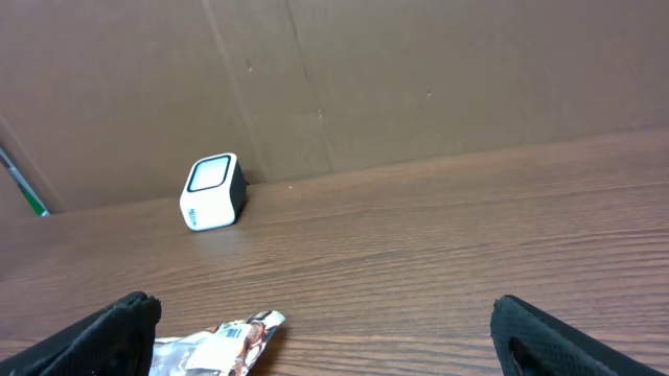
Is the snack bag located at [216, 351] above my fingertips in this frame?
no

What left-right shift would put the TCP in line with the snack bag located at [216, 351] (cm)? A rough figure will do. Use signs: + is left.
+10

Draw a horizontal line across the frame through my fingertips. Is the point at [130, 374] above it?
no

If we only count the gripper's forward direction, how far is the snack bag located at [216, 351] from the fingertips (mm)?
131

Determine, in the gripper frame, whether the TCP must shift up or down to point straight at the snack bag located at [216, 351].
down

